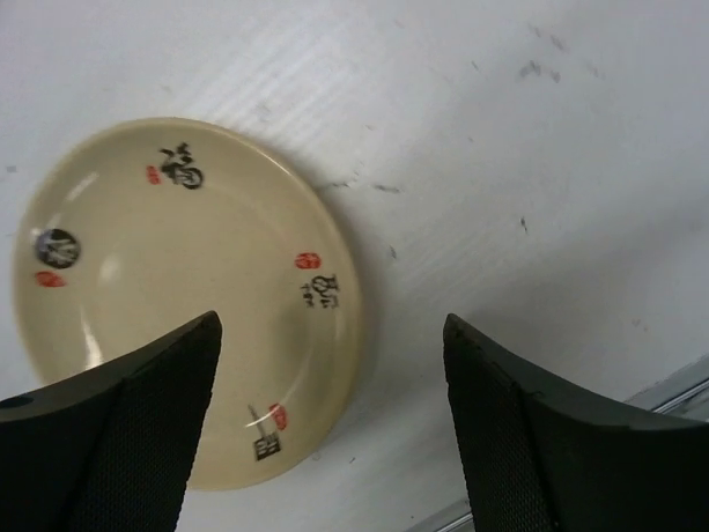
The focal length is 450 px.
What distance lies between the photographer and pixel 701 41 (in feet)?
0.51

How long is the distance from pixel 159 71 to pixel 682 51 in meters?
0.19

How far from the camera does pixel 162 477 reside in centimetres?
10.2

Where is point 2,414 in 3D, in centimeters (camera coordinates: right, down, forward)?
(-5.3, 2.2, 6.6)

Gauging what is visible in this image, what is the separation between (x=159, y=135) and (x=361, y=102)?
78 mm

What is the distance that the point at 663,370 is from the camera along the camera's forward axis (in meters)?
0.18

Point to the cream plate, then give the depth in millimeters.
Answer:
(175, 292), 190 millimeters

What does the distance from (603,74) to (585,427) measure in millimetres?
145

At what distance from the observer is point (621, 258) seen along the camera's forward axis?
0.17m

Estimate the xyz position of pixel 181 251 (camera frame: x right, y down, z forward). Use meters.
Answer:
(-0.072, -0.006, 0.186)

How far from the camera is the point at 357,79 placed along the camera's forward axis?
17.0cm

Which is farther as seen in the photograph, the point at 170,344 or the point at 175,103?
the point at 175,103

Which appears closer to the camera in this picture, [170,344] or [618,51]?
[170,344]

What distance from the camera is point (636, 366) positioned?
177 millimetres

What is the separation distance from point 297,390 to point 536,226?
0.378 ft

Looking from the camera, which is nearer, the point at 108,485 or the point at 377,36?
the point at 108,485

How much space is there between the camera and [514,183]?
0.17 m

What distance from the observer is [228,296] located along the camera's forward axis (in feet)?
0.61
